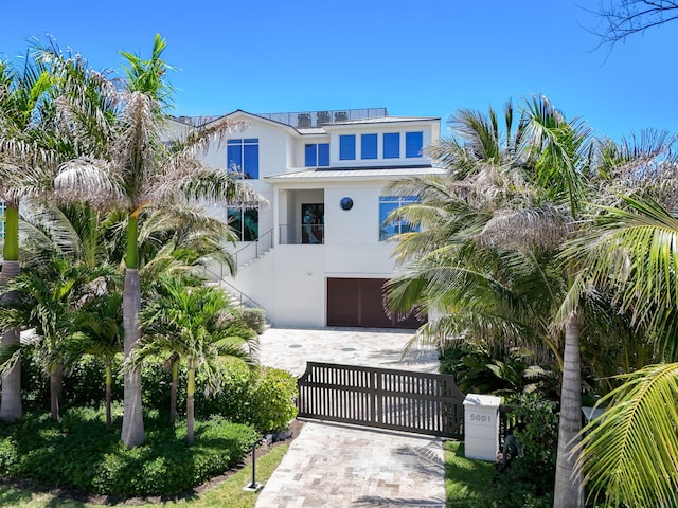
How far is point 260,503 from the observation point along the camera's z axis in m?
6.34

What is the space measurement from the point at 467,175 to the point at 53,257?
8.90 metres

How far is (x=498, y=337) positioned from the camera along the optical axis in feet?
24.0

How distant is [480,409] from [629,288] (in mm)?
4656

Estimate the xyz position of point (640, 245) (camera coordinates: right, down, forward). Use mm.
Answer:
(2287, -68, 3369)

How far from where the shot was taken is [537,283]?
229 inches

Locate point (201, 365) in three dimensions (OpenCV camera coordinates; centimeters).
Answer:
(-205, 167, 663)

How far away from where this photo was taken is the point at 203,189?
7.43 metres

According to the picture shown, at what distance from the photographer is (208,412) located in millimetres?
8781

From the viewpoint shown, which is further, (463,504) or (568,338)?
(463,504)

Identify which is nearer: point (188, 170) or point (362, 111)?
point (188, 170)

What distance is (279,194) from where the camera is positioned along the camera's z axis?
21.9m

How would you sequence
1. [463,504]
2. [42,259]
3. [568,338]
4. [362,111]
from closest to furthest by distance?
[568,338] < [463,504] < [42,259] < [362,111]

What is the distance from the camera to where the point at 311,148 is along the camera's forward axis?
946 inches

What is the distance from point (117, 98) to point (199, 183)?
75.4 inches

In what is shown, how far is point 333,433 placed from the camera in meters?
8.91

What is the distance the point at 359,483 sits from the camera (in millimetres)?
6895

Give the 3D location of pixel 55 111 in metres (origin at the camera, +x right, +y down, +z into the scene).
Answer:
(-5.07, -2.55, 7.95)

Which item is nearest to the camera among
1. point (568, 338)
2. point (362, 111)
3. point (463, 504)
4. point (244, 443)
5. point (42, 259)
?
point (568, 338)

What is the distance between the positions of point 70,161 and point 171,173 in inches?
56.3

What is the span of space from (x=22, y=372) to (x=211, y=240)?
587 centimetres

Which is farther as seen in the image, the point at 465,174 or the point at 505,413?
the point at 465,174

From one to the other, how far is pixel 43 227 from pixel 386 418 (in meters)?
8.26
